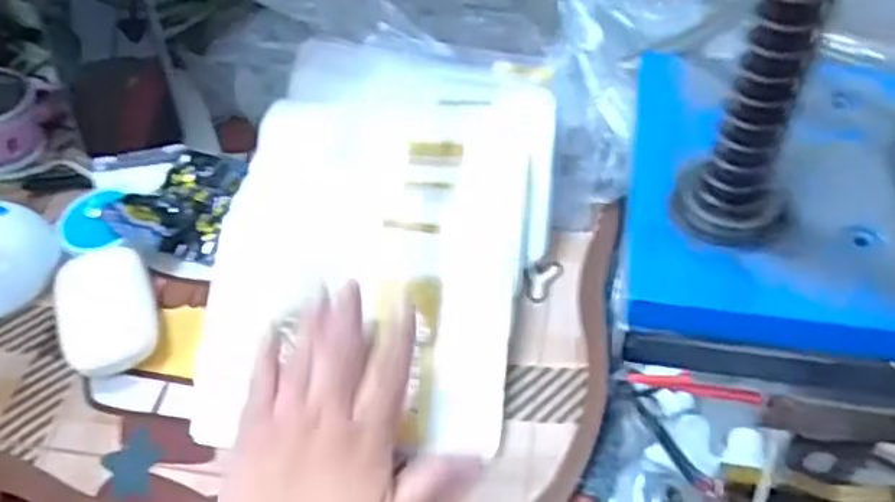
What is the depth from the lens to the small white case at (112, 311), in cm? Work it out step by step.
Edge pixels: (108, 247), (108, 375)
Actual size across the line of sight ≈ 8.2 cm
Size in the image = 375 − 247 = 128 px
Focal length ≈ 800 px
Distance from the camera = focal length × actual size ÷ size in the image = 800 × 8.2 ÷ 128 = 51.2 cm
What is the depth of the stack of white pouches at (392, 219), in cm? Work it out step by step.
Edge pixels: (310, 39), (229, 446)
Actual size across the line of sight ≈ 26.7 cm
Size in the image = √((310 − 229)² + (446 − 39)²) = 415 px
Distance from the camera = focal length × actual size ÷ size in the image = 800 × 26.7 ÷ 415 = 51.5 cm
